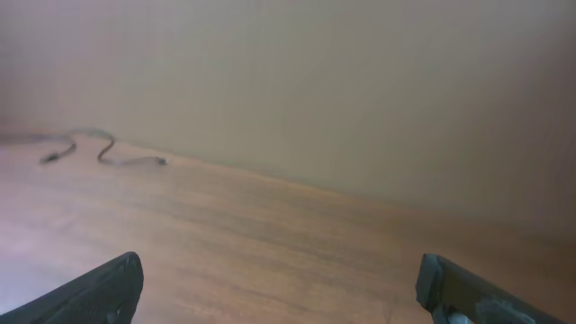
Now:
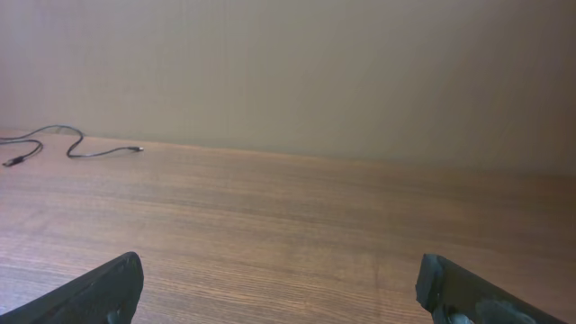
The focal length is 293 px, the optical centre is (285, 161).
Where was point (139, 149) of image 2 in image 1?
[166, 162]
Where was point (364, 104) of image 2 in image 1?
[389, 147]
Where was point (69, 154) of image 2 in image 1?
[100, 158]
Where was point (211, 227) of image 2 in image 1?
[229, 251]
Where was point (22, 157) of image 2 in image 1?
[57, 155]
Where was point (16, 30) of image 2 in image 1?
[73, 39]
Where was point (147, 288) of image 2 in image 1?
[162, 308]
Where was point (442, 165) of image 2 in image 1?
[460, 216]
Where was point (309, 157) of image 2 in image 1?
[327, 191]
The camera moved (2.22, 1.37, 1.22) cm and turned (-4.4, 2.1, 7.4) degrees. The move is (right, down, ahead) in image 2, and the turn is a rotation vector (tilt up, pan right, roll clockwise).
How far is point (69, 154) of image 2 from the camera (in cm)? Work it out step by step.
In image 1: (100, 158)
Lens distortion: small
Corrected for the turn = (100, 158) rotated by (4.4, -2.1, -7.4) degrees = (84, 160)
Parallax in x = 84 - 69 = 15 px
Pixels from centre = 84 - 285 = -201 px
Depth = (focal length × move right - pixels from centre × move ahead) / parallax = (293 × 2.22 - (-201) × 1.22) / 15 = (650.46 - (-245.22)) / 15 = 895.68 / 15 = 59.7 cm
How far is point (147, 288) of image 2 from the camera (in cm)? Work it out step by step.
In image 1: (162, 308)
Lens distortion: small
Corrected for the turn = (162, 308) rotated by (4.4, -2.1, -7.4) degrees = (172, 298)
Parallax in x = 172 - 147 = 25 px
Pixels from centre = 172 - 285 = -113 px
Depth = (focal length × move right - pixels from centre × move ahead) / parallax = (293 × 2.22 - (-113) × 1.22) / 25 = (650.46 - (-137.86)) / 25 = 788.32 / 25 = 31.5 cm
